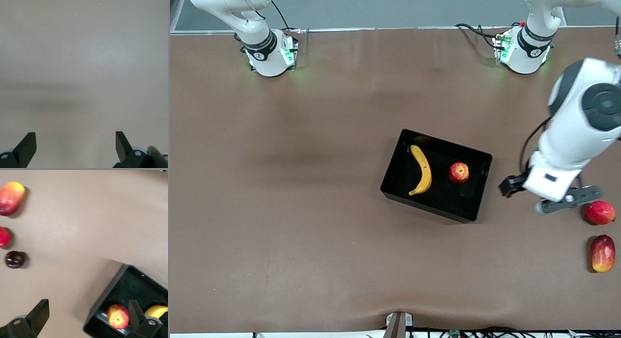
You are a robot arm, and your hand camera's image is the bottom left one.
The lateral correction needed for the small dark fruit seen at (14, 259) is to the left.
The estimated depth of the small dark fruit seen at (14, 259) from the camera is 44.0 centimetres.
In the wrist camera frame, the gripper points at the small dark fruit seen at (14, 259) by going up.
